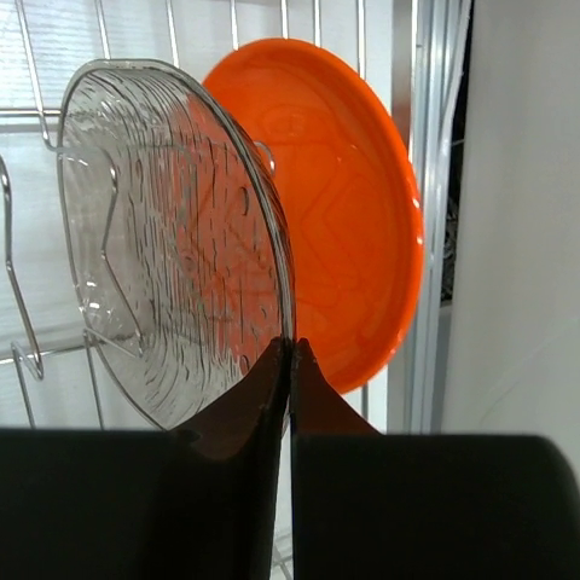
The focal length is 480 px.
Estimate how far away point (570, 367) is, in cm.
33.7
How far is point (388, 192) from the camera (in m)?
0.163
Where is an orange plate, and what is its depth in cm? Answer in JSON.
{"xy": [346, 181], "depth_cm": 18.0}
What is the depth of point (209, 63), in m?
0.248
